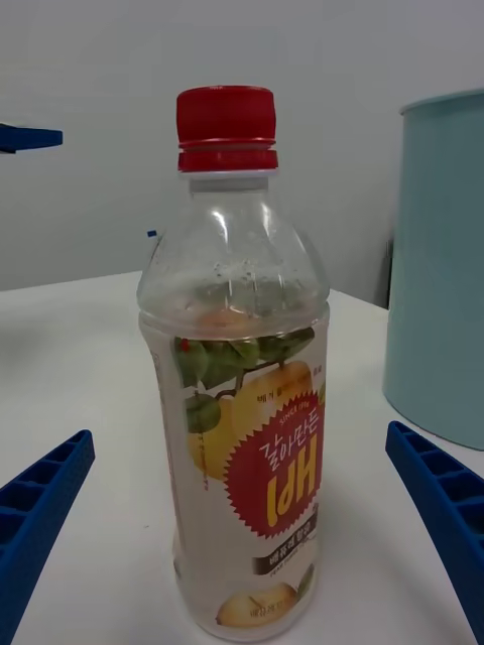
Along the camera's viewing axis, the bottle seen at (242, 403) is 5in out.
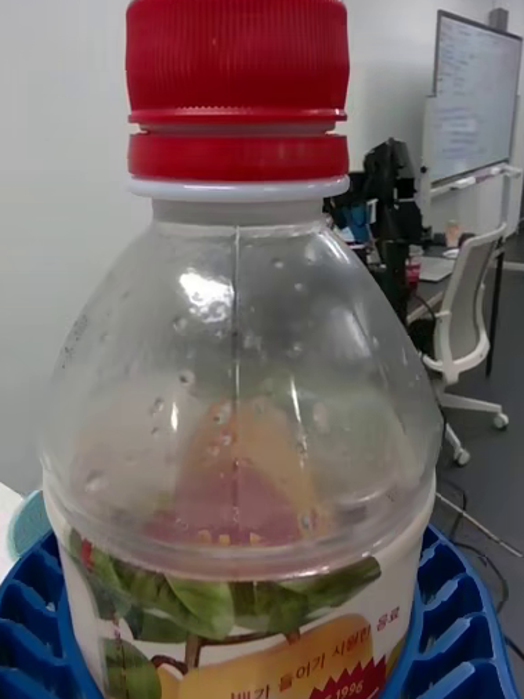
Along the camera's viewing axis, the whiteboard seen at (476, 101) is 138in out.
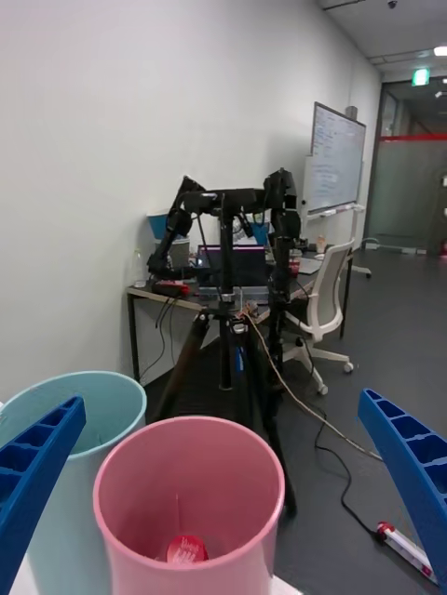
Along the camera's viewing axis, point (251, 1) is 97in out.
